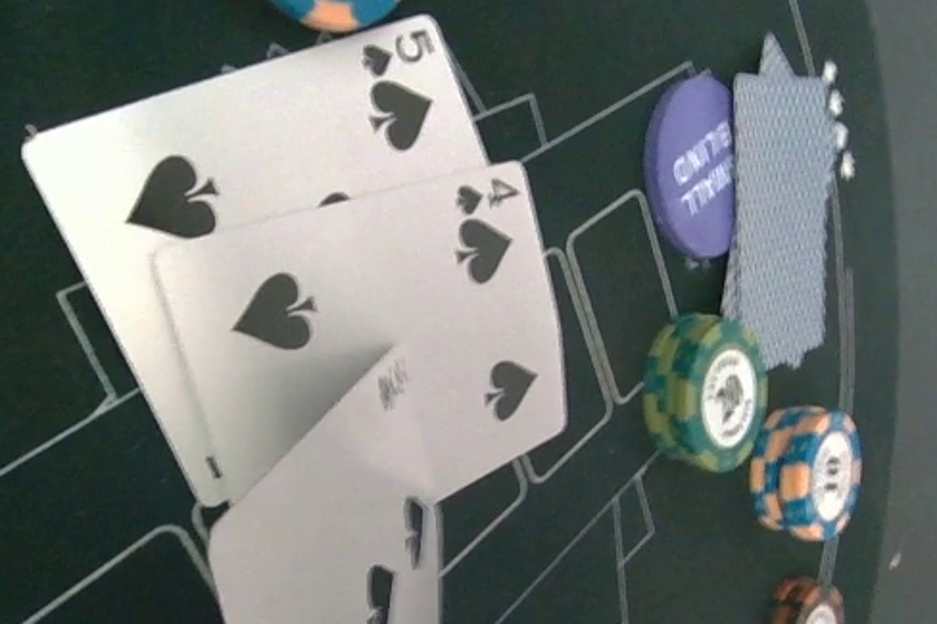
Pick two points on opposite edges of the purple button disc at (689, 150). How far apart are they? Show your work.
Real span ≈ 4.6 cm
Edge pixels: (689, 77), (689, 258)
Apparent span = 258 − 77 = 181 px
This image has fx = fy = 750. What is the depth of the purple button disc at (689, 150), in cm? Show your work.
Depth = focal length × real span / apparent span = 750 × 4.6 / 181 = 19.1 cm
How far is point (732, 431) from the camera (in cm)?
19.9
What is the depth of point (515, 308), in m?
0.16
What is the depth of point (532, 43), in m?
0.16
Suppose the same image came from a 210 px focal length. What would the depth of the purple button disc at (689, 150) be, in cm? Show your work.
Depth = focal length × real span / apparent span = 210 × 4.6 / 181 = 5.3 cm
